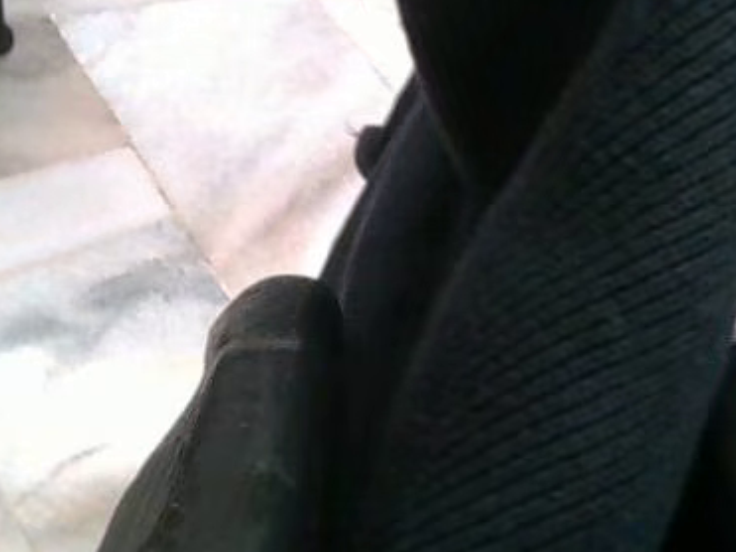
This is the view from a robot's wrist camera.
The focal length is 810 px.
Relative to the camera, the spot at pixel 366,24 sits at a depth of 1.075 meters.
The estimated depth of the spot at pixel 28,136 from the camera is 0.947 meters.
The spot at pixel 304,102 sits 1.004 meters from the camera.
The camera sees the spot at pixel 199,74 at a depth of 1.010 meters.
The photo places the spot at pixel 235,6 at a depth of 1.070 meters.
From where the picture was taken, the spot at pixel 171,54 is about 1.022 meters away.
